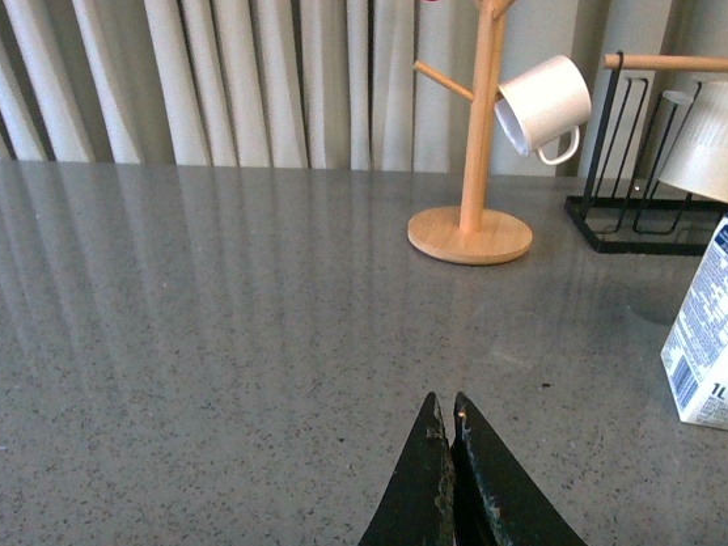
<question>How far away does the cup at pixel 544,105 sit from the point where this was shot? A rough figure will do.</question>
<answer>0.46 metres</answer>
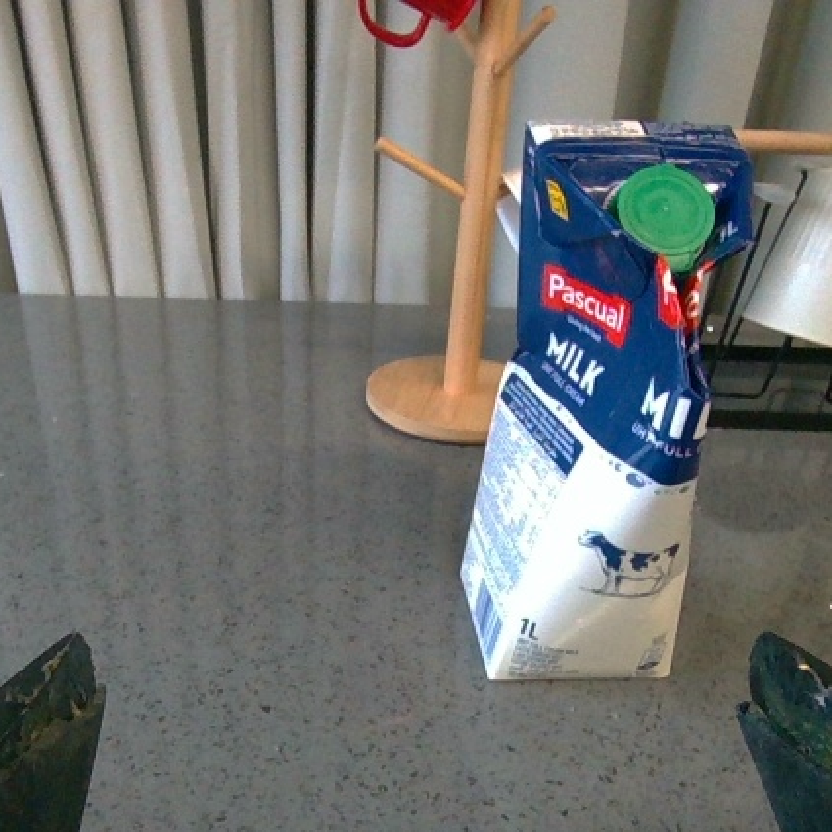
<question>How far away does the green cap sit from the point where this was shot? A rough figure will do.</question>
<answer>0.24 metres</answer>
